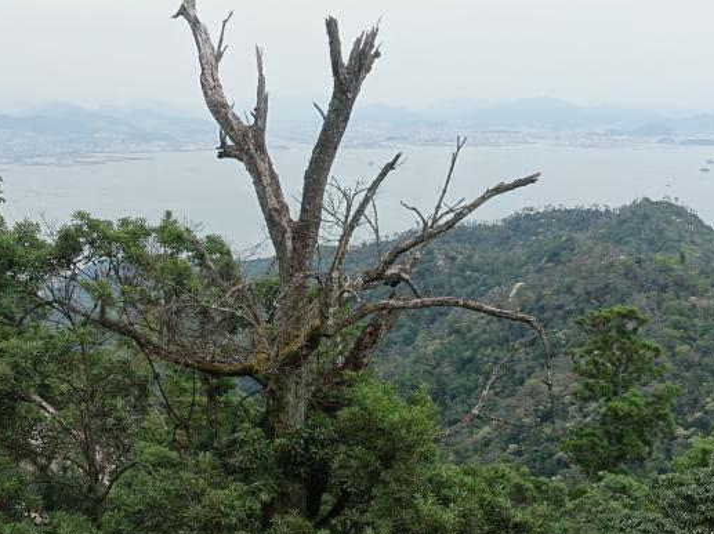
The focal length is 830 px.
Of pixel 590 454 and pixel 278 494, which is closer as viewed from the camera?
pixel 278 494

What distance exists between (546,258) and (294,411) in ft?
148

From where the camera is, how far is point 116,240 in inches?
374

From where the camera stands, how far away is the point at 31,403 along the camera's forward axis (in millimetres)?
8928

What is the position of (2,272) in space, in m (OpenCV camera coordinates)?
(-4.03, 0.07, 9.24)

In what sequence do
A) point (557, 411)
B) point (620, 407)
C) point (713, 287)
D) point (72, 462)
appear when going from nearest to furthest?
point (72, 462)
point (620, 407)
point (557, 411)
point (713, 287)

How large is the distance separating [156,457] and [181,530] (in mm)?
1124

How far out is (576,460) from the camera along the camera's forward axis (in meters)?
24.0

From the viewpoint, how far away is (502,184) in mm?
9410

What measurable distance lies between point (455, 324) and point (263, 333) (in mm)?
33798

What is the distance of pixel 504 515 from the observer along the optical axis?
8.07 meters

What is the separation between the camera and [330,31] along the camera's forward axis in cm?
902

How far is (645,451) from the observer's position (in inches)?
913

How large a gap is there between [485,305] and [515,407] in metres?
26.3

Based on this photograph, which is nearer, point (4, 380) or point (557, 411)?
point (4, 380)

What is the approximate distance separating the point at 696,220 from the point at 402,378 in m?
46.2

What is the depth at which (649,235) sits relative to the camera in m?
60.5

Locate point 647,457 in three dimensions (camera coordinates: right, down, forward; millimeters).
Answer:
(8582, 5675, 24566)

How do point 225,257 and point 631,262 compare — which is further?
point 631,262

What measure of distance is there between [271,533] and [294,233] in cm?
345

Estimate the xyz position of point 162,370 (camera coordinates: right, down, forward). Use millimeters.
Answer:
(-2769, 1478, 11567)

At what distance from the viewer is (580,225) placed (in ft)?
216

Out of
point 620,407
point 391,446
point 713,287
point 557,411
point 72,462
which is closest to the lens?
point 391,446
